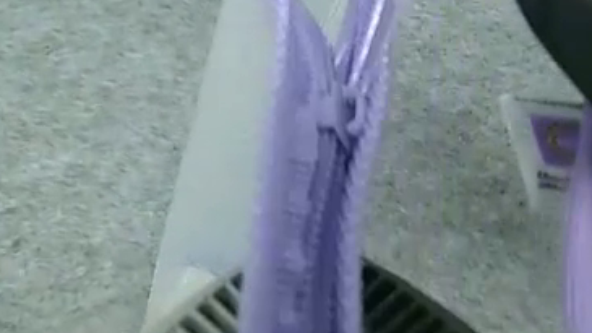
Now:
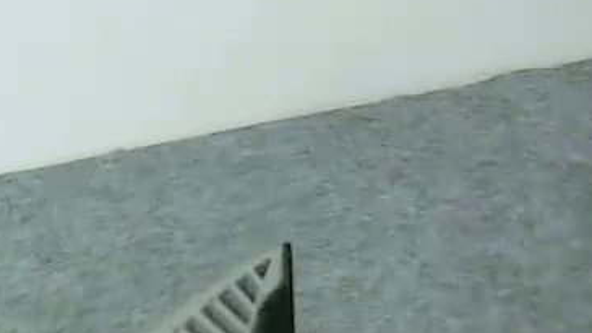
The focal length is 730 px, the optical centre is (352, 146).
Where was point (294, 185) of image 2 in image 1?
[14, 34]
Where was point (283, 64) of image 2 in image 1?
out of view
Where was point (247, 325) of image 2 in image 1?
on the gripper
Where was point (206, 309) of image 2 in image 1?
on the gripper
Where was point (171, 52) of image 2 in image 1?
out of view
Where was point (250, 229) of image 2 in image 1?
out of view
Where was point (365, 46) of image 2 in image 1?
out of view
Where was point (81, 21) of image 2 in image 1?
out of view
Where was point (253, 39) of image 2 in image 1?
out of view
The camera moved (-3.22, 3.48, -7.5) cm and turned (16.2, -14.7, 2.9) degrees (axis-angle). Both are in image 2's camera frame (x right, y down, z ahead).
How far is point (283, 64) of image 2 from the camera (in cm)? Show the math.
Same point in image 1: out of view, so can't triangulate
Estimated depth ≈ 51.9 cm
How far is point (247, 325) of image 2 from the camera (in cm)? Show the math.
Same point in image 1: it moves with the camera, so can't triangulate
Estimated depth ≈ 10.6 cm
